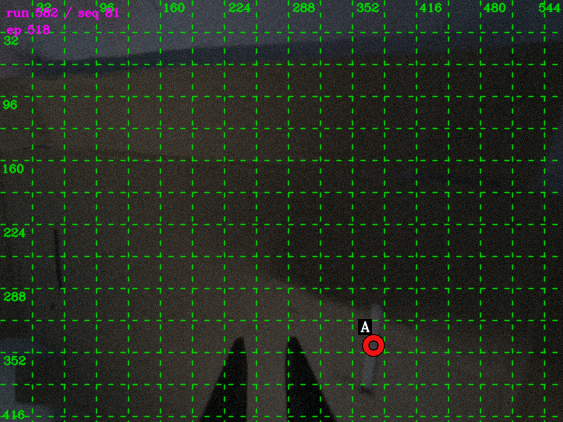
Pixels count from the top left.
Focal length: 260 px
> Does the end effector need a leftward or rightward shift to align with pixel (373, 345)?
Right.
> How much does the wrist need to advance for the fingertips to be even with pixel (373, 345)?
0.013 m.
